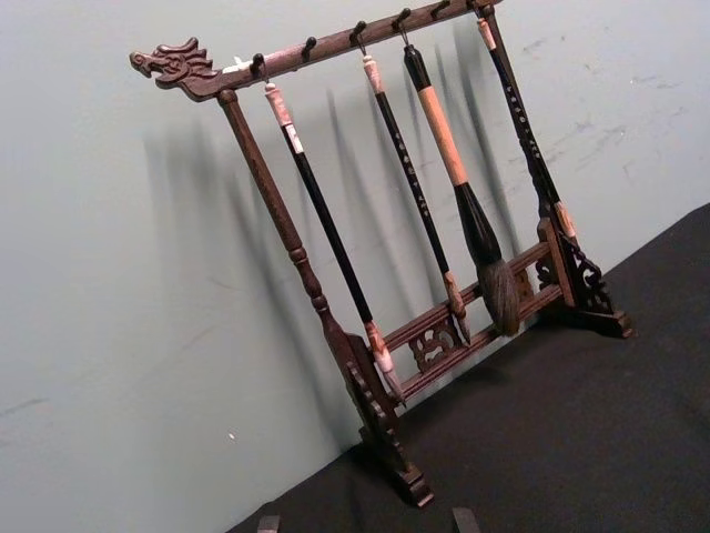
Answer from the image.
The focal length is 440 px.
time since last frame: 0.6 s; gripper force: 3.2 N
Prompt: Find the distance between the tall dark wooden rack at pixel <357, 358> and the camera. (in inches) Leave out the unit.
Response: 11.8

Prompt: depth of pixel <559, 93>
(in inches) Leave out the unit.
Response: 16.8

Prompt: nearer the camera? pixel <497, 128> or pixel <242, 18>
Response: pixel <242, 18>

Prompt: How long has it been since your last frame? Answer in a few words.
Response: 0.6 seconds

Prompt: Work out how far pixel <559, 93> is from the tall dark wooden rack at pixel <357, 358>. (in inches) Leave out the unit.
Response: 13.0

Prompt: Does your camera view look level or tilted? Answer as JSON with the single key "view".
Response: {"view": "tilted"}

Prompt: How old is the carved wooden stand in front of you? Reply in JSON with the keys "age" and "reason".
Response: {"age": null, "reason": "The photo can't show how old the stand is."}

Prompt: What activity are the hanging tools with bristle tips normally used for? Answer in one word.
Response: Calligraphy

